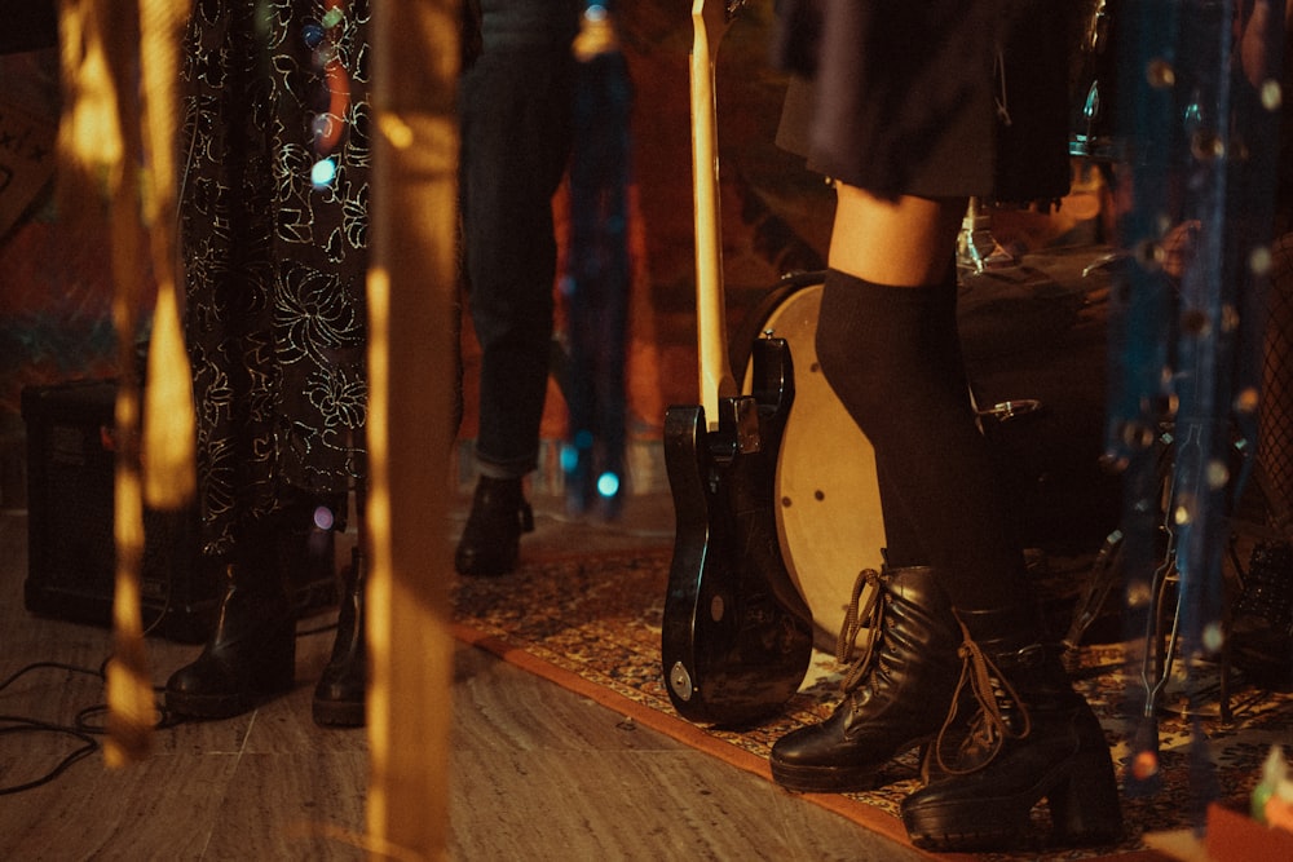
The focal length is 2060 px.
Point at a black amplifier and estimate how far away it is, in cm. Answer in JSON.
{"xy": [89, 527], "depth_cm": 300.5}
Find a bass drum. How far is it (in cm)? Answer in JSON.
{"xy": [1014, 402], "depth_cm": 276.3}
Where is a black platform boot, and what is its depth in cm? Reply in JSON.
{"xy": [882, 690], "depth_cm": 223.5}
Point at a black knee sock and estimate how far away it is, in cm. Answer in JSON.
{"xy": [921, 431], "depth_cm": 207.7}
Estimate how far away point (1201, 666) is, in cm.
285.0
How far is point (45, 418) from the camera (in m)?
3.07
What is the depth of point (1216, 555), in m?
2.58
